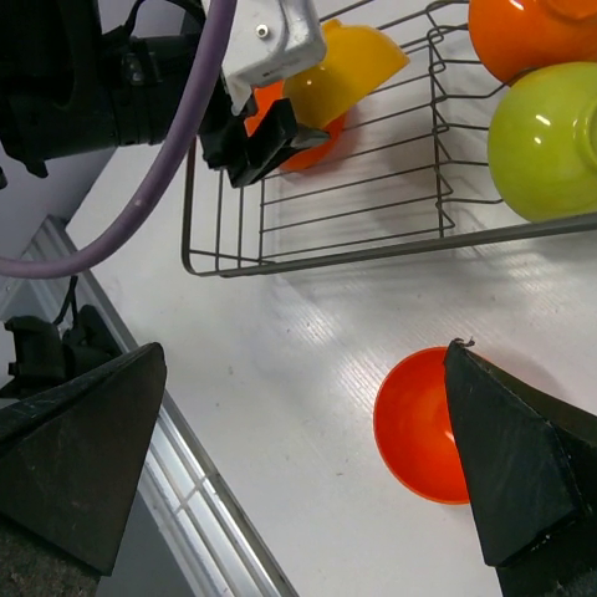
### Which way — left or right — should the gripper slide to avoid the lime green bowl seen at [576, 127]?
left

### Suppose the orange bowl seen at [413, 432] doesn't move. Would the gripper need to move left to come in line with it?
no

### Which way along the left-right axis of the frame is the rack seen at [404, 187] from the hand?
right

